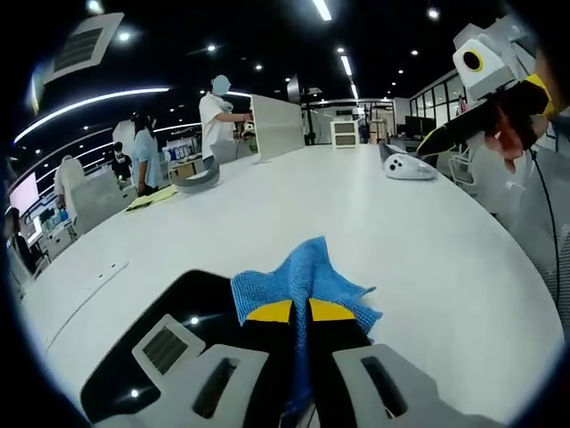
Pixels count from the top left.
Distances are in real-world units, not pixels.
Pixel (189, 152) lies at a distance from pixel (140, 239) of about 5.76 metres.
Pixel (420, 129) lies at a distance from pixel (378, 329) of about 3.75 metres.
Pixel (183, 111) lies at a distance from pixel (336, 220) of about 6.35 metres.
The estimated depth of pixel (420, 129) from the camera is 2.60 metres.
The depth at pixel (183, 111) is 4.38 metres.
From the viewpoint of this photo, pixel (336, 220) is 0.26 metres away.
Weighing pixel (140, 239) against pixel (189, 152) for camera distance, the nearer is pixel (140, 239).
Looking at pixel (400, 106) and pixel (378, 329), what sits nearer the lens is pixel (378, 329).
